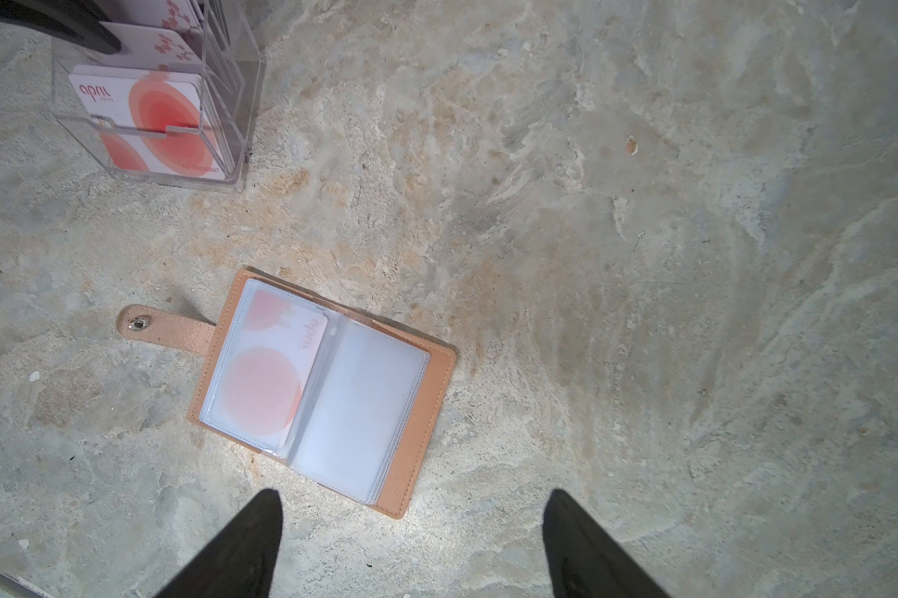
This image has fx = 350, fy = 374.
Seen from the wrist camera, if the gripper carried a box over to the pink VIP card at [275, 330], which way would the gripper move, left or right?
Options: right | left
left
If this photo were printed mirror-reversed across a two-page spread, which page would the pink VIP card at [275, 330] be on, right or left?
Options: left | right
right
